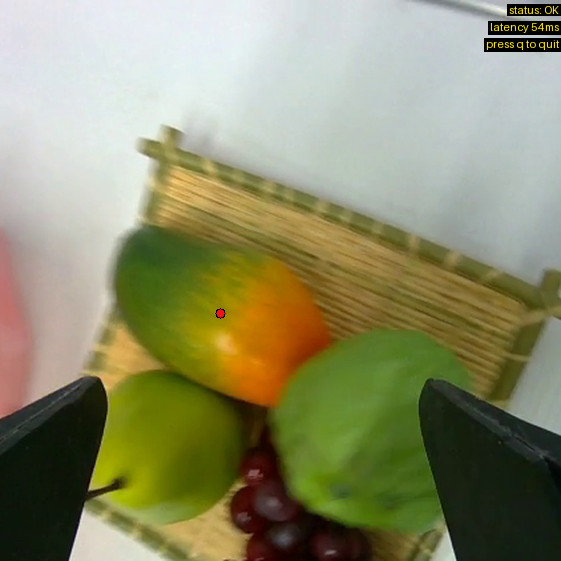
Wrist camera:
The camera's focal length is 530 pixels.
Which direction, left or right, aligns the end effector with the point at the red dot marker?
To reach the point at the red dot marker, the hand has to go left.
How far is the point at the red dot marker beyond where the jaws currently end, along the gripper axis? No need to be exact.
The approach depth from the fingertips to the point at the red dot marker is about 63 mm.
